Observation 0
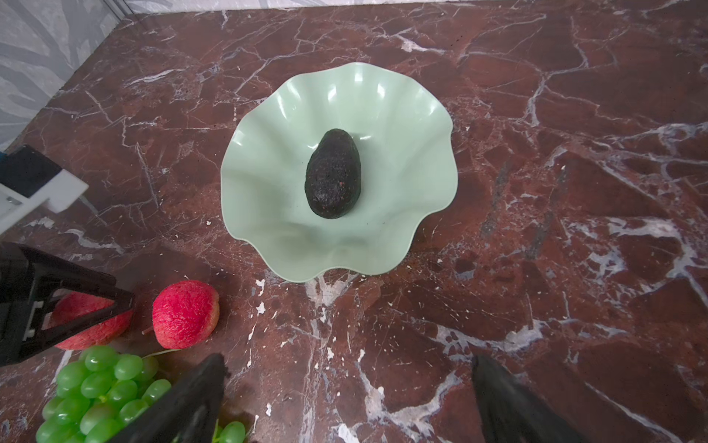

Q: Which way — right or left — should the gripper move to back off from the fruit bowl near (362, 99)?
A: left
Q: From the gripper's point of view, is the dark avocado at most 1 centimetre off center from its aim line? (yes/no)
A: No.
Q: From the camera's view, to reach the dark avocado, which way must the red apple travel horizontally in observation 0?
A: right
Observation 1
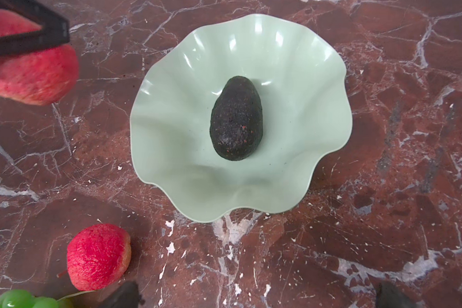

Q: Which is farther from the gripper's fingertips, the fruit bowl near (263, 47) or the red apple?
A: fruit bowl
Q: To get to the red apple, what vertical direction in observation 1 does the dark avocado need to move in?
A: down
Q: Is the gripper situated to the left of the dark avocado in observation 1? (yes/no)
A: No.
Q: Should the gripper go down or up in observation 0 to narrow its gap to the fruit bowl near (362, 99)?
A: up
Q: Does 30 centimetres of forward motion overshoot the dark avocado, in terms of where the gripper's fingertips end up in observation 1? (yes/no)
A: Yes.
